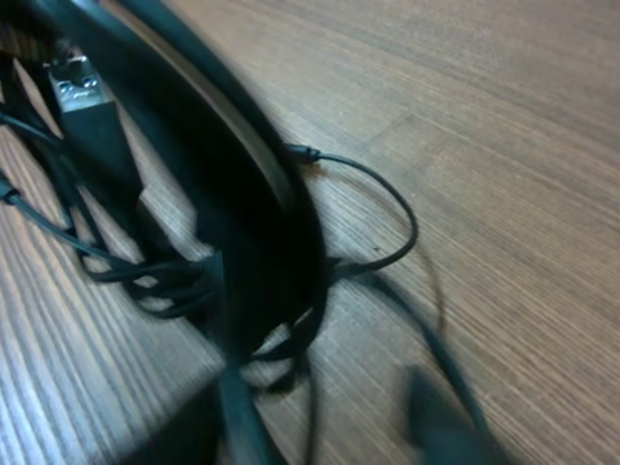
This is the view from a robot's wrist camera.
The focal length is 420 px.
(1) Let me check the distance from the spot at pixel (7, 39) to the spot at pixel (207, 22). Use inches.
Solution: Approximately 14 inches.
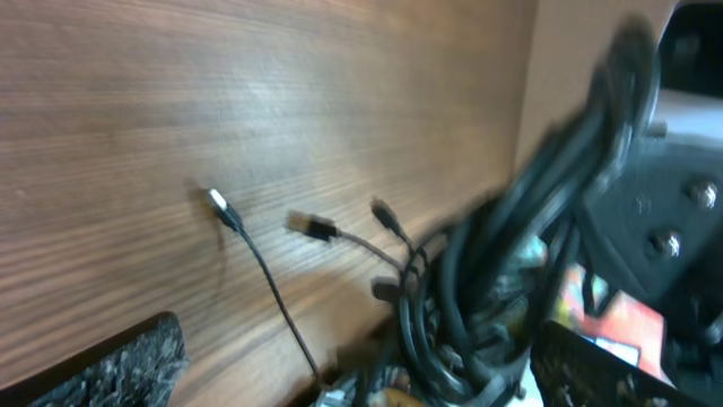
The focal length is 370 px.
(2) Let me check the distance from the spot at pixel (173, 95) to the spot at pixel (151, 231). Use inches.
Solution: Approximately 3 inches.
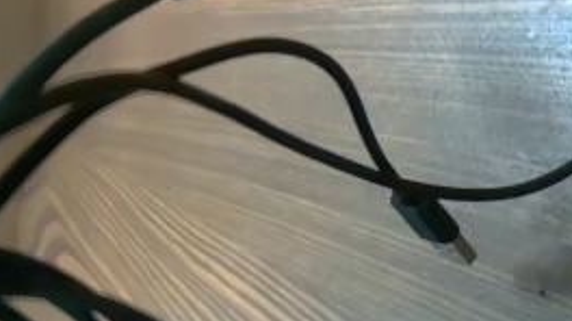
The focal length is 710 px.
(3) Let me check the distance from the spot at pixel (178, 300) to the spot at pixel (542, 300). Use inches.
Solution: Approximately 10 inches.
